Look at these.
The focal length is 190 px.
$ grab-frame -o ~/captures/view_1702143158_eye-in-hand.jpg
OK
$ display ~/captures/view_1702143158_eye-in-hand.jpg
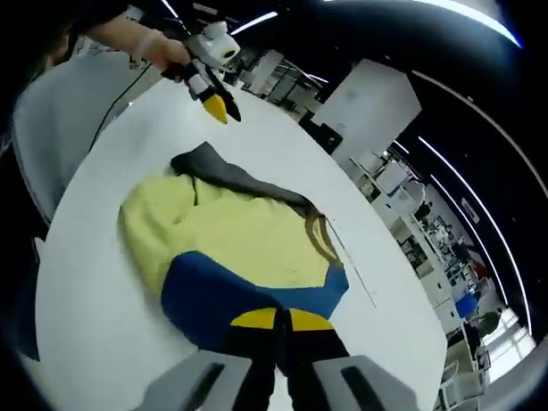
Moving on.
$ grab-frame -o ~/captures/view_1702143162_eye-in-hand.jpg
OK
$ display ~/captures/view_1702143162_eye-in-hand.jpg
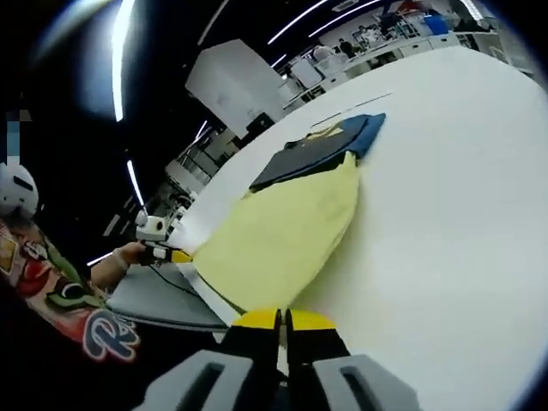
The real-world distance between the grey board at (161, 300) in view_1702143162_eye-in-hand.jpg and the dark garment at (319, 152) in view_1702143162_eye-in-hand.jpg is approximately 37.7 centimetres.
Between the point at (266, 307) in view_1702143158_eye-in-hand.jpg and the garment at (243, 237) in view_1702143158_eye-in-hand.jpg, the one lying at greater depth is the garment at (243, 237) in view_1702143158_eye-in-hand.jpg.
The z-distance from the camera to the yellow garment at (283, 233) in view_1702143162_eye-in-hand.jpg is 20.3 centimetres.
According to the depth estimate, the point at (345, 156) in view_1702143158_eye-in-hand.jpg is 277.8 centimetres from the camera.
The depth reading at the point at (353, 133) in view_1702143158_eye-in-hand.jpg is 250.7 centimetres.
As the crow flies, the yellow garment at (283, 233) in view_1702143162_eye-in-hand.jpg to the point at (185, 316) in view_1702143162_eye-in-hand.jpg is 18.5 centimetres.
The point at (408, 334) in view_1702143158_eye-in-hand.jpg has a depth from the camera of 31.9 centimetres.
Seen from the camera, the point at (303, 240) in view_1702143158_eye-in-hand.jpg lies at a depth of 34.8 centimetres.
